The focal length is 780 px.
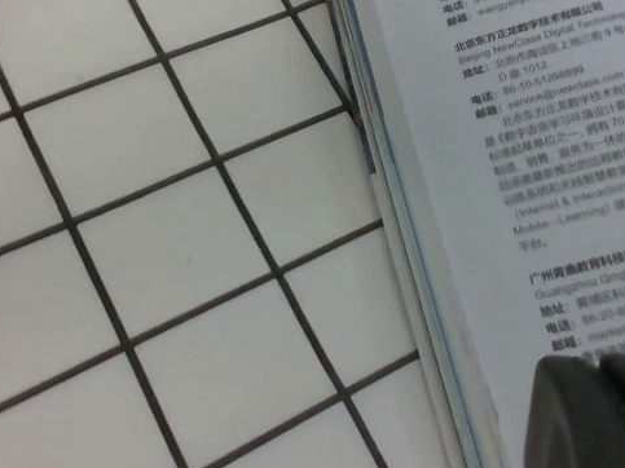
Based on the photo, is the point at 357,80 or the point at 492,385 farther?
the point at 357,80

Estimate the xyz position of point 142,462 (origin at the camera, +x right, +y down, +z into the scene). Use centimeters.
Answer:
(-5.1, 6.9, 23.8)

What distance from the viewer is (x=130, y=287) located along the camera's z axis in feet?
0.85

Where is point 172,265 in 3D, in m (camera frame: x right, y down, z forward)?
(-0.047, 0.011, 0.263)

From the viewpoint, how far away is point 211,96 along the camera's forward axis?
291 mm

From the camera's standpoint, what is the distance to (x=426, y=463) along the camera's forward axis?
25.2cm

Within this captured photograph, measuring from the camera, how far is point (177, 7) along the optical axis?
11.98 inches

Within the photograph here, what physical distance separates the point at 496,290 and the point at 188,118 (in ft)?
0.42

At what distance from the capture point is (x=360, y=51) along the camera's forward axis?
307 millimetres

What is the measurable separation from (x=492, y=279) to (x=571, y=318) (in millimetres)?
30

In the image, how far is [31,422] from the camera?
9.34 inches

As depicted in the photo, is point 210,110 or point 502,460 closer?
point 502,460

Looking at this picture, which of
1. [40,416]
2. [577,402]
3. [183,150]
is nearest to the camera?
[577,402]

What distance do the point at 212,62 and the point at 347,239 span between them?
87 mm

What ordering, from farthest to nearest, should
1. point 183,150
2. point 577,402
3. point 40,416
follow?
point 183,150
point 40,416
point 577,402

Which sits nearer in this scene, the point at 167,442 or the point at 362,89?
the point at 167,442

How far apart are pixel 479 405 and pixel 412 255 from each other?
0.06 m

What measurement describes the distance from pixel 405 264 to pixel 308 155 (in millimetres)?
54

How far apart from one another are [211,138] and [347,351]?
0.09 metres

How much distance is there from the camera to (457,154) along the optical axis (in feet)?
0.97

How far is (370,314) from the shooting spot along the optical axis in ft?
0.88

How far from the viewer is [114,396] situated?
244 mm

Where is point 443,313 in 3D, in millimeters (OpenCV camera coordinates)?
(45, 27, 272)
